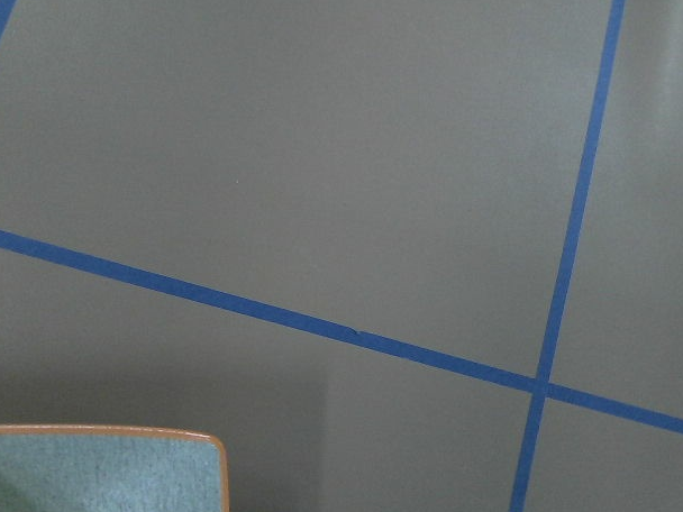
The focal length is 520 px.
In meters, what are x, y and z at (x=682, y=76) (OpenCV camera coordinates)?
(0.266, -0.140, 0.403)

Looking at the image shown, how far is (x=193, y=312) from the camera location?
32.6cm

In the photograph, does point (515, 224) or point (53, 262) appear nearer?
point (53, 262)

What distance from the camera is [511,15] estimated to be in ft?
1.262

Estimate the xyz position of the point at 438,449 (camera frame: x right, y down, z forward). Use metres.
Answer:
(0.064, 0.127, 0.342)

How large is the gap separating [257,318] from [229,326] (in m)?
0.018

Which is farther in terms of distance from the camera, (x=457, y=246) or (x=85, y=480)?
(x=457, y=246)

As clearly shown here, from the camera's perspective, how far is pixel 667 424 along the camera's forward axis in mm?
371

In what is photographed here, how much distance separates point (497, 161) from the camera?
1.215 feet

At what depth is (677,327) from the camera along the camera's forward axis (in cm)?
38.0

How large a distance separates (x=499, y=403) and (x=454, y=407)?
3.2cm

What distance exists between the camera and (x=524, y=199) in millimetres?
371

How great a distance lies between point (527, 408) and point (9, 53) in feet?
1.334

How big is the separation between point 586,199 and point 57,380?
0.372 metres

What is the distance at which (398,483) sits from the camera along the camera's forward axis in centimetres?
33.5

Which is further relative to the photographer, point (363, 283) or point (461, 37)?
point (461, 37)

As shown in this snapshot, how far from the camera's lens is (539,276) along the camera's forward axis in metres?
0.366

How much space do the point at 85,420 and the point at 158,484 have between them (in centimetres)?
7.9

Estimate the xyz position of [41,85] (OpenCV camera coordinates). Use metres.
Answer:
(-0.187, -0.106, 0.326)

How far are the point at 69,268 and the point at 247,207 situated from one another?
0.114m

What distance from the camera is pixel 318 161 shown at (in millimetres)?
349

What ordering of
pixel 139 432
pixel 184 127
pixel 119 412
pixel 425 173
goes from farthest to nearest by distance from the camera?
pixel 425 173, pixel 184 127, pixel 119 412, pixel 139 432

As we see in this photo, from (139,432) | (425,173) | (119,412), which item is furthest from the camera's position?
(425,173)
